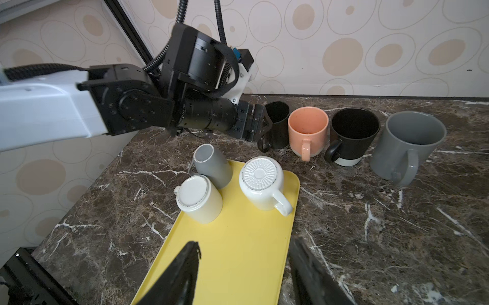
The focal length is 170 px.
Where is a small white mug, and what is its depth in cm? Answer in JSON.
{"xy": [262, 173], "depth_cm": 34.9}
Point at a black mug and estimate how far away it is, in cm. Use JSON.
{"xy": [355, 124], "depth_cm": 38.8}
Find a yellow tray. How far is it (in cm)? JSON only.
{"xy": [243, 242], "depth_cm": 36.4}
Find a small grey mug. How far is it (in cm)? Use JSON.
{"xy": [413, 132], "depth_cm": 32.9}
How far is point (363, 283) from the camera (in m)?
0.282
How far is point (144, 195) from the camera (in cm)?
51.2
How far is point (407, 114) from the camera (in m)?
0.319
